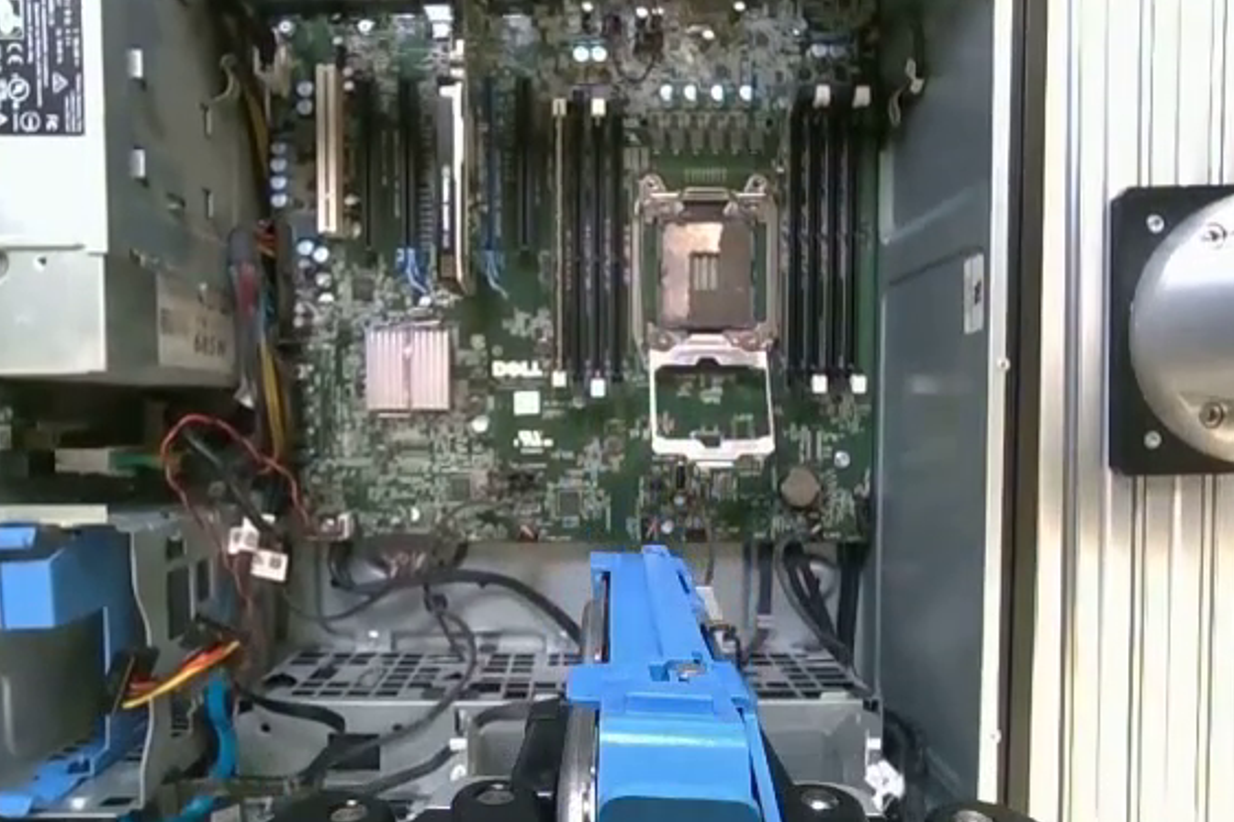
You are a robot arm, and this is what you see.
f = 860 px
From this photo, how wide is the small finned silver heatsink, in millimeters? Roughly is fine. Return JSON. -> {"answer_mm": 45}
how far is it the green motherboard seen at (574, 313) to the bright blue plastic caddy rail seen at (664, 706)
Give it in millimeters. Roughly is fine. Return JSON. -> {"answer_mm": 360}
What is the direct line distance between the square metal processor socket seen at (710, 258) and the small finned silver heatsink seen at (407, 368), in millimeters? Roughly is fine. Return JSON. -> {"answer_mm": 171}
